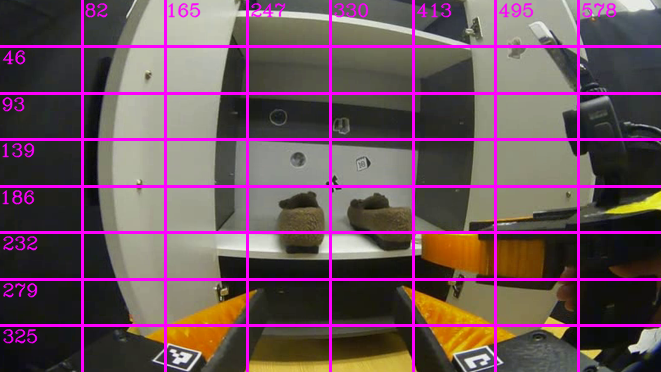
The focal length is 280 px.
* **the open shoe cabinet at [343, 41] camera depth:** 47.4 cm
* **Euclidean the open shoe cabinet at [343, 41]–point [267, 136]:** 31.8 cm
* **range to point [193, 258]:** 31.7 cm
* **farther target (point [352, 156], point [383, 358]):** Point [352, 156]
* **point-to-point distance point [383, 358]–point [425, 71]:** 80.3 cm
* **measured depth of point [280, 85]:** 63.4 cm
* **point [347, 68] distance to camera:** 64.9 cm
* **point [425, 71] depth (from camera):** 62.1 cm
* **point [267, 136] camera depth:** 65.2 cm
